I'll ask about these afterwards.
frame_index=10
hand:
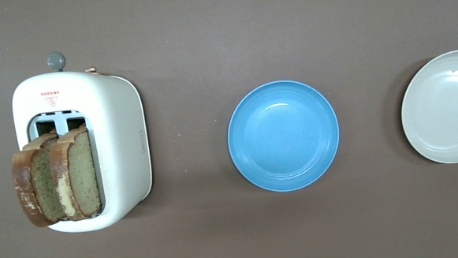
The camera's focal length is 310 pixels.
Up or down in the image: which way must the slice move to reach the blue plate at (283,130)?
Up

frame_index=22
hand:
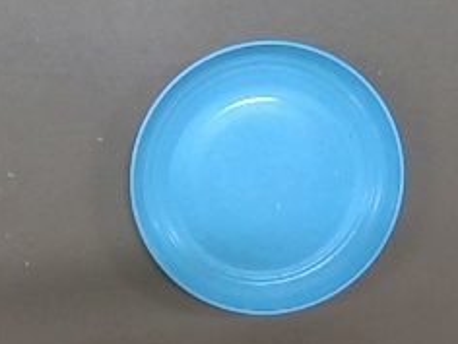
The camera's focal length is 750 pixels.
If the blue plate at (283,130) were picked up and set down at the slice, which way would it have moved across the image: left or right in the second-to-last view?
Left

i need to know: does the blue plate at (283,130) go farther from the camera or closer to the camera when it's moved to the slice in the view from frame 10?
Closer

